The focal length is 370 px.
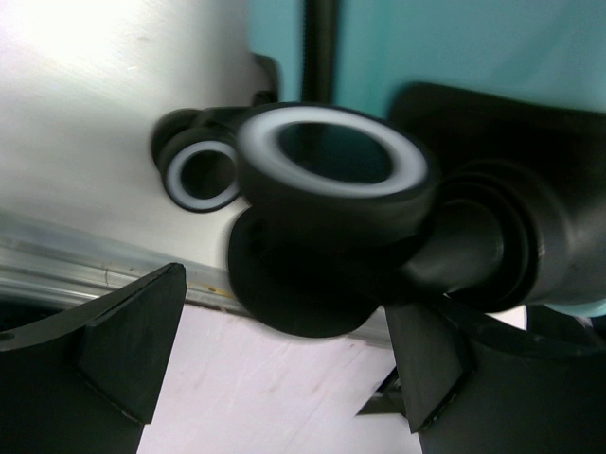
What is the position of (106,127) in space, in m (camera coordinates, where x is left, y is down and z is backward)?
(0.118, -0.065, -0.230)

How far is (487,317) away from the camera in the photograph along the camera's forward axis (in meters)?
0.09

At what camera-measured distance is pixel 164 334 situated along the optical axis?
0.13m

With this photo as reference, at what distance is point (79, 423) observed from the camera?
3.13 inches

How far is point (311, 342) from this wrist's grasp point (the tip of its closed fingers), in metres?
0.28

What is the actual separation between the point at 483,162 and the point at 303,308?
72mm

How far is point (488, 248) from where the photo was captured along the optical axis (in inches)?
4.13

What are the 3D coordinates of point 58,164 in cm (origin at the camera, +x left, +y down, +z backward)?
(14.7, -4.1, -22.8)

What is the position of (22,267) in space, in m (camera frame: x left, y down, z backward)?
(0.183, 0.025, -0.247)

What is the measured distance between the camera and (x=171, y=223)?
0.916 ft

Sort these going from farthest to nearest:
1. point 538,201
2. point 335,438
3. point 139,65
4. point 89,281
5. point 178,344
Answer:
point 335,438, point 178,344, point 89,281, point 139,65, point 538,201

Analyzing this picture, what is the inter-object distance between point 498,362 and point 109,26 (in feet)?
0.80

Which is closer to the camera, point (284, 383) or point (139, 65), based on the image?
point (139, 65)

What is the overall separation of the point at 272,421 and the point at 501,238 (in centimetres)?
42.2

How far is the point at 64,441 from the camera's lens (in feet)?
0.26

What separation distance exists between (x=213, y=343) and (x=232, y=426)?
13.6 centimetres

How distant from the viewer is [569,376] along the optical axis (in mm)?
47

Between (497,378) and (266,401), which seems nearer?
(497,378)

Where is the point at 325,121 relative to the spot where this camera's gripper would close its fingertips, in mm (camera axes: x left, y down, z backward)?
(-14, -50, 37)

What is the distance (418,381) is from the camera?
0.11 m

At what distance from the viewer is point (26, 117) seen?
21.0 centimetres

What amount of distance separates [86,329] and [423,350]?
8.5cm

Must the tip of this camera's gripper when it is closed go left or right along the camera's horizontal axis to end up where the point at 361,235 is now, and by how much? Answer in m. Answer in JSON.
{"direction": "right", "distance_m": 0.021}

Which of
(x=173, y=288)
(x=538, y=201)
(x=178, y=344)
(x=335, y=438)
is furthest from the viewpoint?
(x=335, y=438)

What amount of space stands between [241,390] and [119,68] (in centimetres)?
32.6

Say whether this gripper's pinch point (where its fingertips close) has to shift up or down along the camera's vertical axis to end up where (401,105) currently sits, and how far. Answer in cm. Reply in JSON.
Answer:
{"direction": "up", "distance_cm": 6.1}
